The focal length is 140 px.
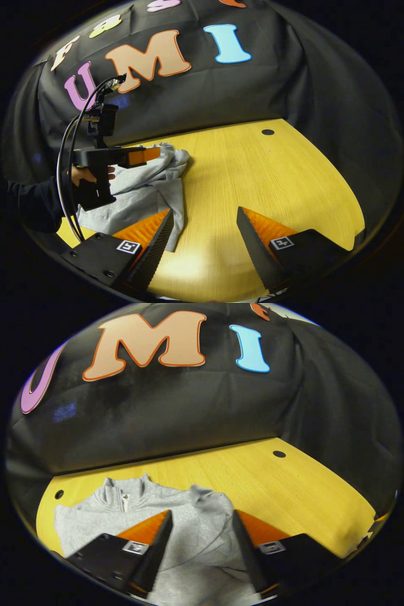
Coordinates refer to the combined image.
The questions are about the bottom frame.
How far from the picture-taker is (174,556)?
0.515 feet

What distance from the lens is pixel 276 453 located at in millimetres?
477

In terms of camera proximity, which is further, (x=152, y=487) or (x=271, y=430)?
(x=271, y=430)

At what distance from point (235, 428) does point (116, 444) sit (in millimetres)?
427

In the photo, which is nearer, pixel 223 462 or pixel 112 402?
pixel 112 402

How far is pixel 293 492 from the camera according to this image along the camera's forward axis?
293 millimetres

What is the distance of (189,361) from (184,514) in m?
0.451

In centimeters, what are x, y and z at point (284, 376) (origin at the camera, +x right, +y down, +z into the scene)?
(36.5, -39.9, 42.0)

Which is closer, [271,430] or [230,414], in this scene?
[230,414]

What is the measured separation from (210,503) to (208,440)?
0.894ft

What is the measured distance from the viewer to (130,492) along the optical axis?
29.6cm

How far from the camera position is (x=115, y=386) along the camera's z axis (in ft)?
0.906

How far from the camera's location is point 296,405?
516 mm

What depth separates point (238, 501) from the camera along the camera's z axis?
0.950ft

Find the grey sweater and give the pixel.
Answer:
(153, 513)

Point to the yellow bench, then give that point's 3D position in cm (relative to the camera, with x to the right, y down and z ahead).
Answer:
(271,488), at (18.7, 10.4, 32.0)

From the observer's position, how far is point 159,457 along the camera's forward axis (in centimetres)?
45.9

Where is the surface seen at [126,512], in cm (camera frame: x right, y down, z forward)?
(-16.3, 14.0, 23.1)

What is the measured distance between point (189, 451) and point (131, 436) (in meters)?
0.213
